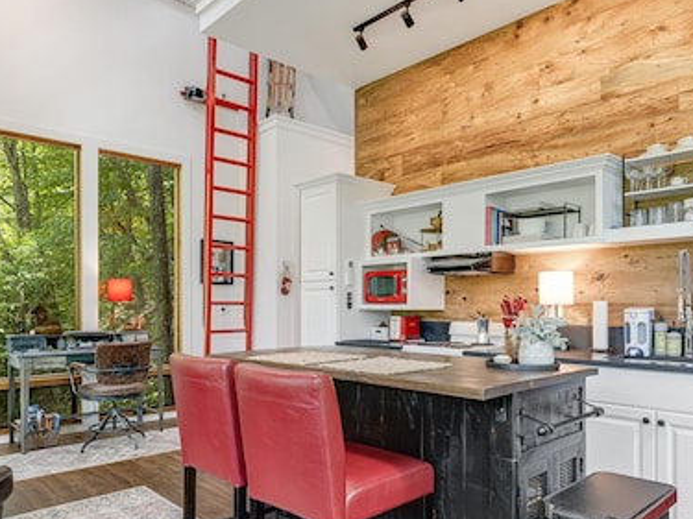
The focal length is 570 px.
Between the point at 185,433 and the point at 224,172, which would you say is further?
the point at 224,172

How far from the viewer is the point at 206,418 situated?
2138 mm

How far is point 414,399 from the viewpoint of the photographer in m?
2.09

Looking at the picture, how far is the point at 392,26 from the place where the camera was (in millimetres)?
4373

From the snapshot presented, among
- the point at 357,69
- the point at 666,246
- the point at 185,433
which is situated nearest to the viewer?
the point at 185,433

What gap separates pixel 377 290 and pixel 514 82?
1.88m

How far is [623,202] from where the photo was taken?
3465 mm

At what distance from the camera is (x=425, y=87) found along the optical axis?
16.0 feet

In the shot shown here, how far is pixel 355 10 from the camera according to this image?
4.16 meters

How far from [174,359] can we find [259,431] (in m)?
0.66

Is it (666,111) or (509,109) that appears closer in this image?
(666,111)

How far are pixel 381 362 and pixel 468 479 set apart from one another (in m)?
0.59

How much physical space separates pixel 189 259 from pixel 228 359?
3913mm

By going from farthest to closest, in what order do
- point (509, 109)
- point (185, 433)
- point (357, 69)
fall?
1. point (357, 69)
2. point (509, 109)
3. point (185, 433)

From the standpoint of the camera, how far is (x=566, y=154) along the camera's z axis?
3.88 metres

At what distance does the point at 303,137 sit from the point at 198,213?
1.38 m

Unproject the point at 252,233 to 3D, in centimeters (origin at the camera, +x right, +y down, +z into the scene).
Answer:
(-100, -26, 615)

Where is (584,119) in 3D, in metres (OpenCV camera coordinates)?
(1.58, -0.91, 3.79)

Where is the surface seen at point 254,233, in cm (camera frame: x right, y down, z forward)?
(-98, -26, 618)

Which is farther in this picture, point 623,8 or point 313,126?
point 313,126

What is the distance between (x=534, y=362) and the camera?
198 cm

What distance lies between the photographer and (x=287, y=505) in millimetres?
1741

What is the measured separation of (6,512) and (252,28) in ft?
11.8
